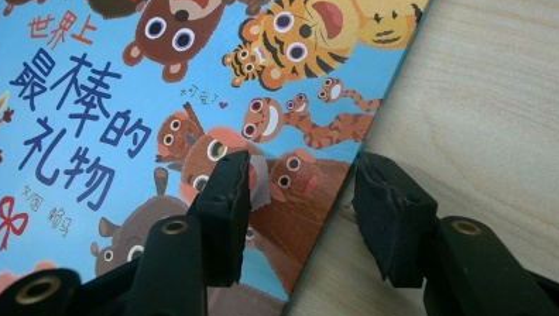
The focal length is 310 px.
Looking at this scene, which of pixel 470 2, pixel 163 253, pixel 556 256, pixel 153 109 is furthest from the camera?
pixel 153 109

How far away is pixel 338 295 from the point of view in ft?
0.353

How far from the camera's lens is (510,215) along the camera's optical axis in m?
0.099

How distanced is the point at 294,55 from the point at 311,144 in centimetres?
3.8

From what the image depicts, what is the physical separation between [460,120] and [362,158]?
0.047 m

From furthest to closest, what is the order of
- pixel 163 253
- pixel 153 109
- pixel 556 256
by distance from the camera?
1. pixel 153 109
2. pixel 556 256
3. pixel 163 253

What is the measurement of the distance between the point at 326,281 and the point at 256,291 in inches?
1.00

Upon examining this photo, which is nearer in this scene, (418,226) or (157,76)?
(418,226)

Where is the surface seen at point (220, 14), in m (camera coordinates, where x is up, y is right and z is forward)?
(0.065, -0.027, 0.139)

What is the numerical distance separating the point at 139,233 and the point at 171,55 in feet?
0.267

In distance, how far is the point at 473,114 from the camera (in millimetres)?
108

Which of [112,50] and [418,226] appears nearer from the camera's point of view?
[418,226]

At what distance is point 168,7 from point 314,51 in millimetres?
80

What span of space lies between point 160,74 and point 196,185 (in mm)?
60

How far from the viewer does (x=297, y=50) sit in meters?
0.125

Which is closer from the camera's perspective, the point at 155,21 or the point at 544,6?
the point at 544,6

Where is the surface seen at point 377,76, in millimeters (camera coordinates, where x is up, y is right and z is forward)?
(30, 36, 113)

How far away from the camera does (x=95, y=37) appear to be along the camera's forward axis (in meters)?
0.159

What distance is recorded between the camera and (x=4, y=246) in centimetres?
14.9

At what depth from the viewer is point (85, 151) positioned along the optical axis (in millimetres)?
146

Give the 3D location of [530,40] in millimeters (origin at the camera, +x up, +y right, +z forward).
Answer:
(42, 88, 108)

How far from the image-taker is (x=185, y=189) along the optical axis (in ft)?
0.404

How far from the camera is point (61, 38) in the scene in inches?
6.58
